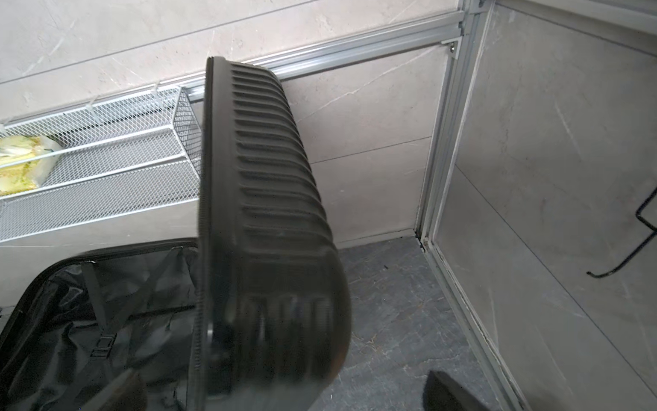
[request] how far the point at (120,34) from the point at (311,13)
[cm] Roughly is fine. Write numbers in words.
[reply] twenty-eight centimetres
[request] Where along the depth axis is the point at (568,338), counting from the camera (cm)? Roughly is fine. Write numbers in words.
[reply] forty-two centimetres
[request] 30 centimetres: is the point at (540,264) farther than that from the camera?
[reply] yep
[request] I want to know how far the point at (311,13) is from the camera. [cm] Roughly is fine. Write numbers in words.
[reply] forty-three centimetres
[request] What is the distance between the camera and the point at (211,29) (cm)? Roughly is fine. Write numbers in words.
[reply] forty-two centimetres
[request] Can you tell how far the point at (56,50) is from the camera (cm)? Roughly is fine. Write numbers in words.
[reply] thirty-nine centimetres
[request] Does the gap between the lens and the point at (120,34) exceed 20 centimetres?
[reply] yep
